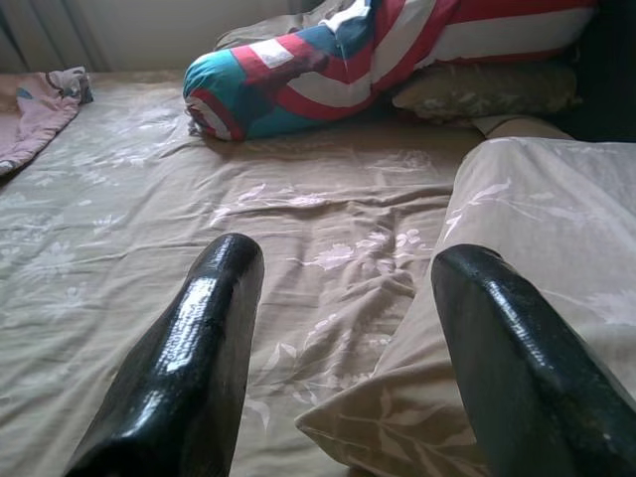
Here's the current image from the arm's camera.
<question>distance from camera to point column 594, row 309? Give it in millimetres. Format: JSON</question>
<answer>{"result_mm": 364}</answer>
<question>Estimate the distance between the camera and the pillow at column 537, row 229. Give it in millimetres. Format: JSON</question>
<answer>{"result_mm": 477}</answer>
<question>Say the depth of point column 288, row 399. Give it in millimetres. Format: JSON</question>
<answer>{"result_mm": 417}</answer>
